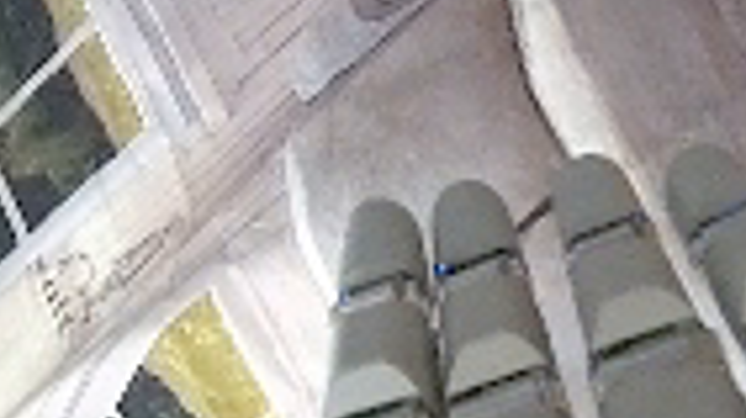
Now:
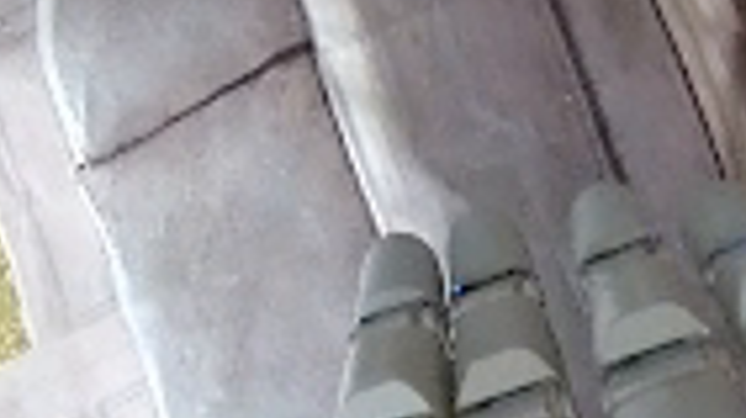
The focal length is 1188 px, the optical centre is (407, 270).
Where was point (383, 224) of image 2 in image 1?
hidden
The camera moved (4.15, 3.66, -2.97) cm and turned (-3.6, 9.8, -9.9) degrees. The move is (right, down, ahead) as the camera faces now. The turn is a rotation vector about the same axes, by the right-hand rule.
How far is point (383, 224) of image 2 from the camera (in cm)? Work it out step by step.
Match in image 1: hidden, so can't triangulate
Depth ≈ 57.7 cm
